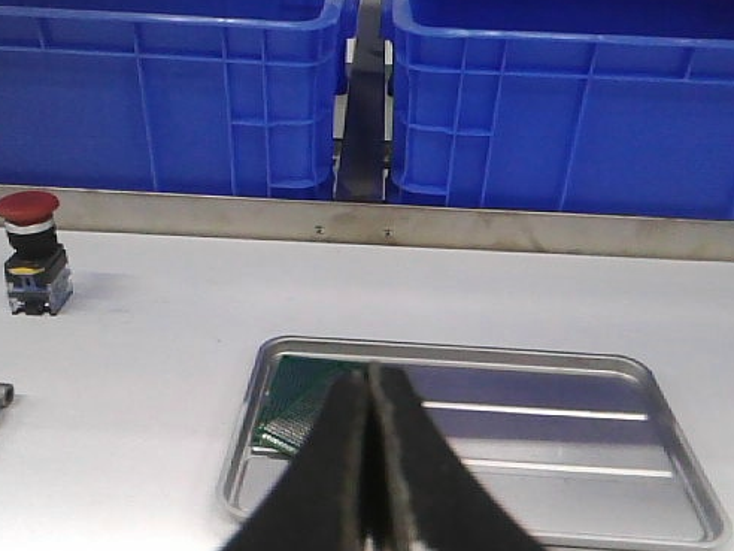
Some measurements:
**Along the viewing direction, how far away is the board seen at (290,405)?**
Roughly 16.3 in.

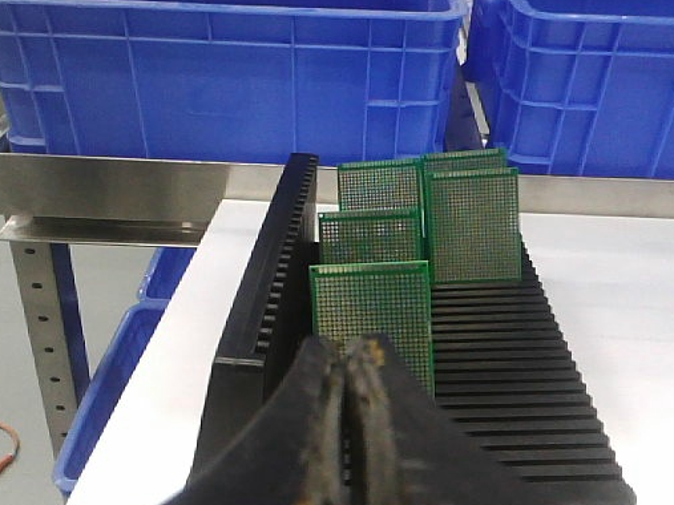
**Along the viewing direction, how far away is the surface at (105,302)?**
Roughly 69.2 in.

